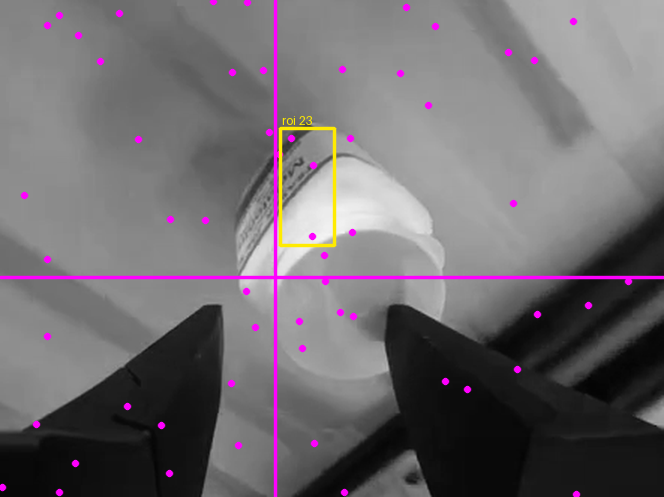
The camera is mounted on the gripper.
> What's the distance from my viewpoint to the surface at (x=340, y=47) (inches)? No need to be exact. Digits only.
6
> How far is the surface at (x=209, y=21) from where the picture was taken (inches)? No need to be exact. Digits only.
6
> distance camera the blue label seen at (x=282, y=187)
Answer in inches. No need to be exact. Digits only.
5
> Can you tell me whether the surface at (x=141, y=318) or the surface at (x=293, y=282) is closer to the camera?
surface at (x=293, y=282)
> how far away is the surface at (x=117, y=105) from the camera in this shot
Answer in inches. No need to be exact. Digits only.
6
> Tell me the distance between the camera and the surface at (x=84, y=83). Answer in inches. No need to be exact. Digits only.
6
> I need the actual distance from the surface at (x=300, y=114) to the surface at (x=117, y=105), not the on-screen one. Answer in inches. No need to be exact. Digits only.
2
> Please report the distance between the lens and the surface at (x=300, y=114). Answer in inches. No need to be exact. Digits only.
6
